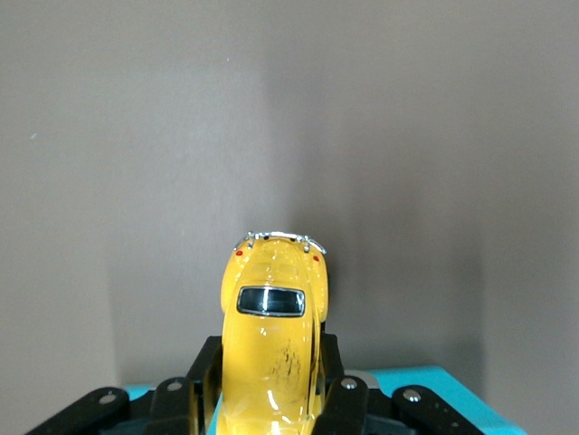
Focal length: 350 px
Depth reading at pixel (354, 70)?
Roughly 27.1 centimetres

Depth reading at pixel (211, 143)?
Roughly 27.7 centimetres

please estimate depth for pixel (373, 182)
Roughly 28.4 centimetres

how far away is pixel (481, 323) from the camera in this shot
Roughly 29.4 centimetres

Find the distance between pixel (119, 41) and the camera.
Roughly 26.6 centimetres

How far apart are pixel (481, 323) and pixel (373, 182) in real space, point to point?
Roughly 15.1 centimetres

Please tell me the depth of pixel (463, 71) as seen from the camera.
Roughly 27.2 centimetres

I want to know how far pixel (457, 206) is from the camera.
Roughly 28.4 centimetres

